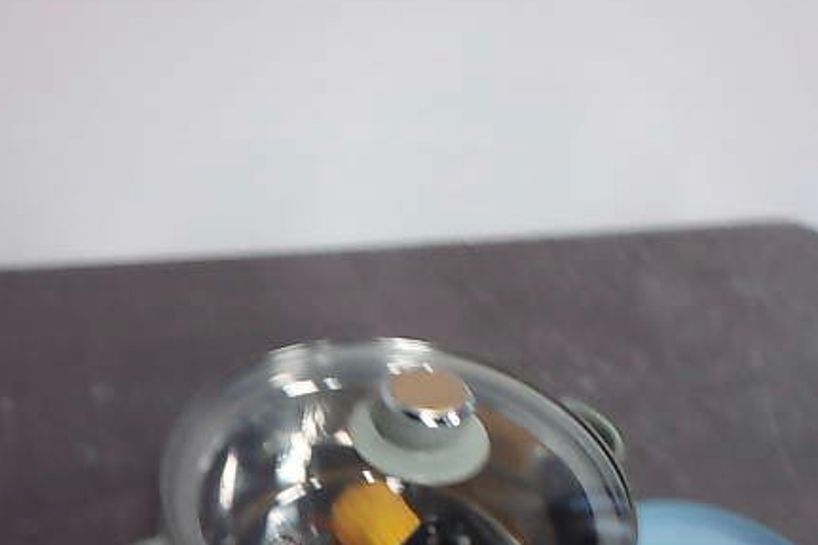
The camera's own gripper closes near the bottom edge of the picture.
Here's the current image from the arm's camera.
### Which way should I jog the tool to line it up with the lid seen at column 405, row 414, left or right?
Left

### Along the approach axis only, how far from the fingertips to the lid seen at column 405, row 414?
Roughly 24.6 cm

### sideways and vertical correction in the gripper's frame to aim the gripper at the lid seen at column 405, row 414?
1.9 cm left and 8.6 cm down

